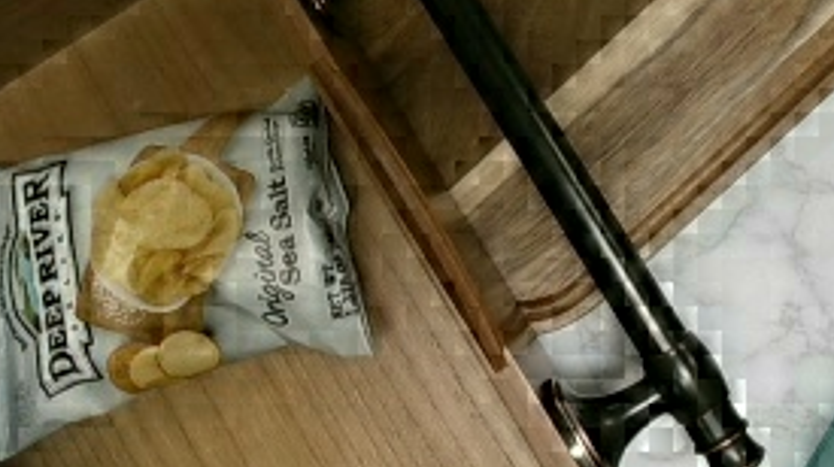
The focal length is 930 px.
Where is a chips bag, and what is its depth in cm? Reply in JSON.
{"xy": [159, 250], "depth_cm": 38.7}
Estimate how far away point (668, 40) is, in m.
0.458
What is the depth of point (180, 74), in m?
0.468
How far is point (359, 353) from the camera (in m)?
0.408
